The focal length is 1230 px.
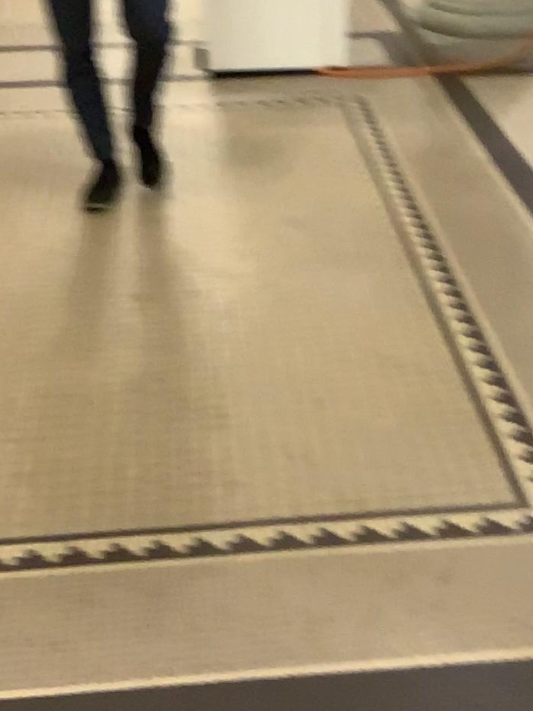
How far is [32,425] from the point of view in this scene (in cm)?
276

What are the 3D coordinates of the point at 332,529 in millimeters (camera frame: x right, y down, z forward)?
(128, 335, 2410)

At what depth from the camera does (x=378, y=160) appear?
4243 millimetres

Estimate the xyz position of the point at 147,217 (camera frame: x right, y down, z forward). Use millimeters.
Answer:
(-367, -427, 3807)

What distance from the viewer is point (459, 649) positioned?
2.10 meters

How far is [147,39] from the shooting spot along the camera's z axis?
3.74 metres

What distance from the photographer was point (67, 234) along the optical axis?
3712 mm

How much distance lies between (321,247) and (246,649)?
1.70 meters

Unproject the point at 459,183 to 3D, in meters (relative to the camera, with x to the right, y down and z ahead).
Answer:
(0.64, -0.57, 4.04)

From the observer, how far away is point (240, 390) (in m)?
2.88

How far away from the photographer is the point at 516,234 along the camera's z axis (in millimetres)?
3644

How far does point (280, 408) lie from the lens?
2807 millimetres

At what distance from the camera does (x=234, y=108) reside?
15.7 ft
